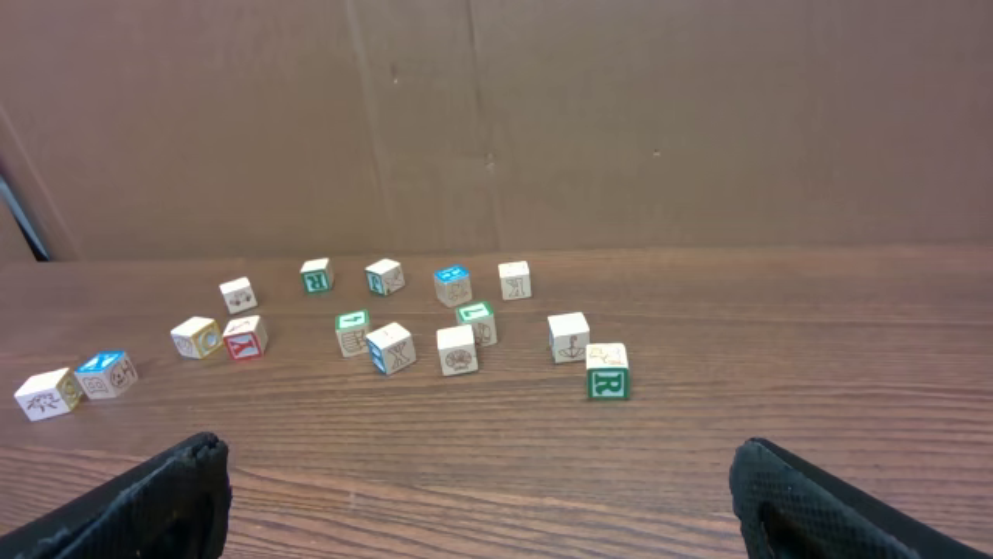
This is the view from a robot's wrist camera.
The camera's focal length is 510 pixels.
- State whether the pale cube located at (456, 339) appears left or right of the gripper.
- To line up with the pale cube located at (456, 339), the gripper must shift left.
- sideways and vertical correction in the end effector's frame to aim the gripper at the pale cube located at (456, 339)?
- The sideways and vertical offset from the gripper's axis to the pale cube located at (456, 339) is 0.031 metres left and 0.147 metres down.
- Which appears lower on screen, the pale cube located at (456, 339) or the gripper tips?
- The gripper tips are lower in the photo.
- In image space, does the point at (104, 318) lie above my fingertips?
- Yes.
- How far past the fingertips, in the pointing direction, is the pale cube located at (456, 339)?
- To be level with the pale cube located at (456, 339), the gripper must still advance 0.283 metres.
